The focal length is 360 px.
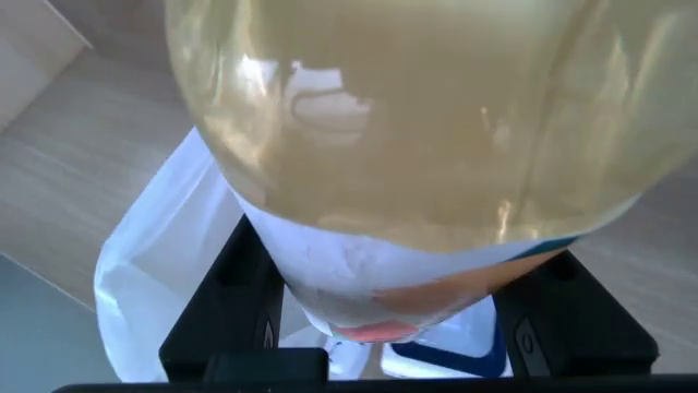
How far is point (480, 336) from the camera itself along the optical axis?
0.285 meters

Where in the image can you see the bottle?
(437, 142)

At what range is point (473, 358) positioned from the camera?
10.99 inches

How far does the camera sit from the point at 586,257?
311 millimetres

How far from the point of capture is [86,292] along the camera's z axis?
0.359 m

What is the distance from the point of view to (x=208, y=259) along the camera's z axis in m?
0.347
